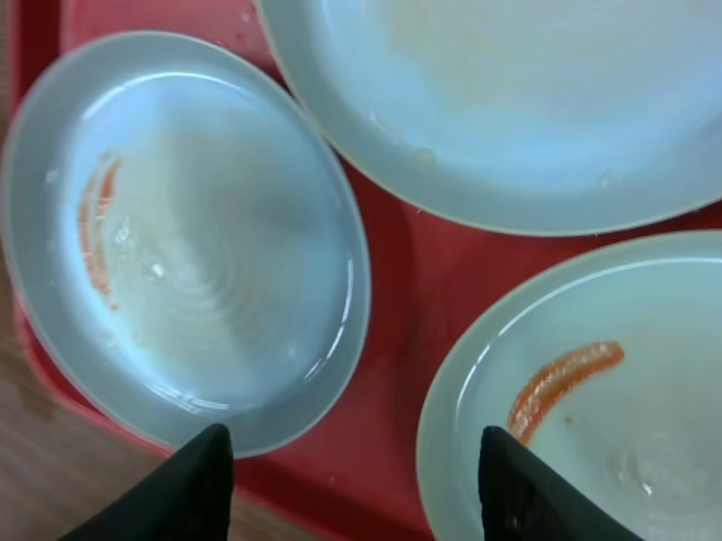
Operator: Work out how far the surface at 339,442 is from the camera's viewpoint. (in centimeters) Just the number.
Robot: 22.7
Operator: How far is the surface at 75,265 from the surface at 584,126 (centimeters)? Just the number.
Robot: 24.0
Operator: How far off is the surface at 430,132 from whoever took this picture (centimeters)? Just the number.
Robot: 17.1
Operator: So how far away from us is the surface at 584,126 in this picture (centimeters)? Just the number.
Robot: 15.5
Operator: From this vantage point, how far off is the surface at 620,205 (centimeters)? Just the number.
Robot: 14.7
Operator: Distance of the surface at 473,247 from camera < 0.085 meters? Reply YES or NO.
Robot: NO.
